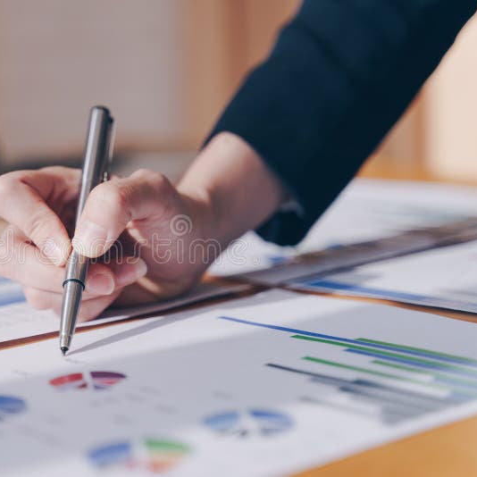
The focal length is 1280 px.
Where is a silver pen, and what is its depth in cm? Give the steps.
Pixel: (88, 183)
Opposite edges: (63, 355), (103, 106)
Apparent span = √((103 − 63)² + (355 − 106)²) = 252 px
Actual span ≈ 12.9 cm
Distance from the camera = focal length × actual span / apparent span = 1280 × 12.9 / 252 = 65.5 cm
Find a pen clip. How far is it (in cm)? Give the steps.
Pixel: (109, 149)
Opposite edges: (104, 181), (112, 116)
Apparent span = √((112 − 104)² + (181 − 116)²) = 65 px
Actual span ≈ 3.4 cm
Distance from the camera = focal length × actual span / apparent span = 1280 × 3.4 / 65 = 67.0 cm
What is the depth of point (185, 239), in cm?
66.7
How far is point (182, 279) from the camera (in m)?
0.672
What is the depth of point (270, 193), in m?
0.752
